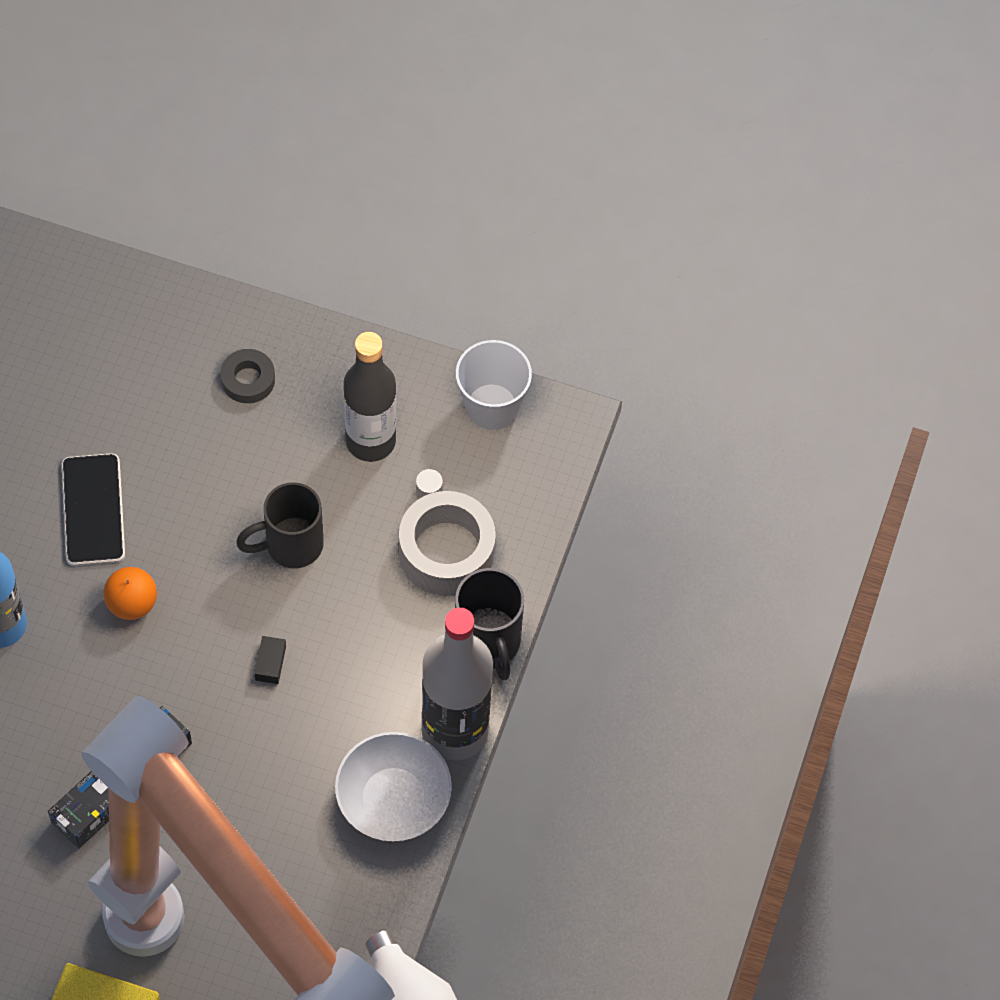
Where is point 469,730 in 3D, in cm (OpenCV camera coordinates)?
(-3.4, 25.4, 323.2)

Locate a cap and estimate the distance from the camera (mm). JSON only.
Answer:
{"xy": [428, 483], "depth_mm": 3426}

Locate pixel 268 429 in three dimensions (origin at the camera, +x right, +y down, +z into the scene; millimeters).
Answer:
(-275, -84, 3485)

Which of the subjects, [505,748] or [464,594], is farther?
[505,748]

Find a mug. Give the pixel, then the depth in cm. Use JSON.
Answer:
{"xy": [289, 526], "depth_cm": 342.5}

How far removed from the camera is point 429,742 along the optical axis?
129.62 inches

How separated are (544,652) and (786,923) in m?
0.507

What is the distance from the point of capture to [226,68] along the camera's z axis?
4.520m

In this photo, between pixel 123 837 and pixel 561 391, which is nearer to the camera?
pixel 123 837

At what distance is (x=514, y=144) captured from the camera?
4.474 metres

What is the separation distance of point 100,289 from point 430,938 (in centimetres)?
99.0

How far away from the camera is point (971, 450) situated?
167.82 inches

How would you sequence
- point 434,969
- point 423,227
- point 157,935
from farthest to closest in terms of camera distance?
point 423,227 → point 434,969 → point 157,935

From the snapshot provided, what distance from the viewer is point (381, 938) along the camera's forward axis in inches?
113.44

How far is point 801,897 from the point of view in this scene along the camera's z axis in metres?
3.952

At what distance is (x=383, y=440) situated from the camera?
3.431 metres

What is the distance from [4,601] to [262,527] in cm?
30.4

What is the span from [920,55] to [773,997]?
154.2cm

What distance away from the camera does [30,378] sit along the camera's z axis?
3506 mm
